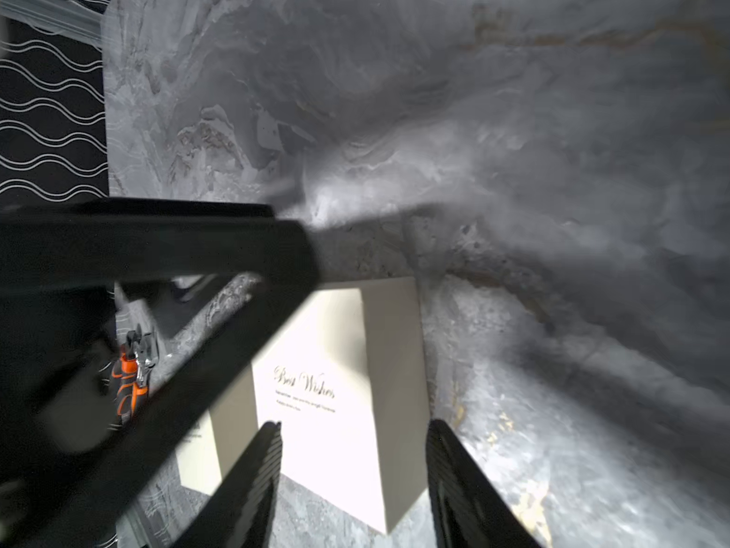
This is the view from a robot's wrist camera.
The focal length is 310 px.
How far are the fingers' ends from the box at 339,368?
27 mm
